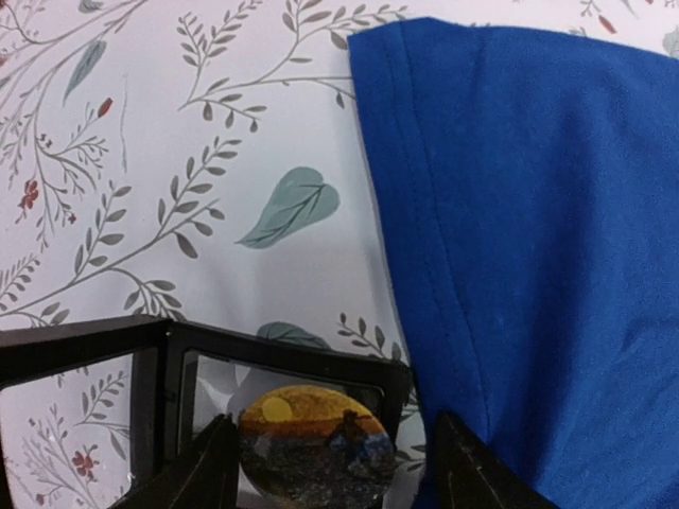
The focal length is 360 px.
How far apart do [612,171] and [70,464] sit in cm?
23.3

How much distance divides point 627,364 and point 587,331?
24 millimetres

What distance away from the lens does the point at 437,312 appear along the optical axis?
0.097 meters

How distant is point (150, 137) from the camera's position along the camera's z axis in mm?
111

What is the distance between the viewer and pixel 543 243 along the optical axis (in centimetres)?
9.6

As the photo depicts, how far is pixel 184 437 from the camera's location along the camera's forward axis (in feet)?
0.315

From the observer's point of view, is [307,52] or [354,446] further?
[307,52]

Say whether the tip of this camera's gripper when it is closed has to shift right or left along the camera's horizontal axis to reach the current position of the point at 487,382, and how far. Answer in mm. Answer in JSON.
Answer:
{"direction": "right", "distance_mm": 43}

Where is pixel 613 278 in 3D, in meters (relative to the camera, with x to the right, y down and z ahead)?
(0.090, 0.009, 0.093)

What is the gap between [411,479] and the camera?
0.095 meters

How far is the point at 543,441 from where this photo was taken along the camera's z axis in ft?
0.296

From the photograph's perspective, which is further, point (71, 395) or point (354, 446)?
point (71, 395)

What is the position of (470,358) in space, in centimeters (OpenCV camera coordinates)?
(3.8, 3.1, 9.4)

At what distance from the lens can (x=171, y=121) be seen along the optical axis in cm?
11.1

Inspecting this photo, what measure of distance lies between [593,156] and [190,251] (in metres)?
0.135

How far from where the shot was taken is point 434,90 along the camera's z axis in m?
0.102

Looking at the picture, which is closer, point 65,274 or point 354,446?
point 354,446

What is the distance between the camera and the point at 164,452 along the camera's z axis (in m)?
0.096

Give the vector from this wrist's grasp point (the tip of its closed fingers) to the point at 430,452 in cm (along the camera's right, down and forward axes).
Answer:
(2.8, 0.9, 0.1)

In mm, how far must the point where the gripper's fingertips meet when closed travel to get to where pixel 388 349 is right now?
28

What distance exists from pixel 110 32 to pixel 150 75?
0.042 metres

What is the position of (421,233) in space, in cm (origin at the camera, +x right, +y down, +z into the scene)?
(2.4, -0.4, 9.9)

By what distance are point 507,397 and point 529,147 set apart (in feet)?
0.248

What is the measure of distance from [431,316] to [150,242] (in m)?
0.090

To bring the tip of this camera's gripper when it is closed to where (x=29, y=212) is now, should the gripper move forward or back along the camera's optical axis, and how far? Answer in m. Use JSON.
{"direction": "forward", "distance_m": 0.019}
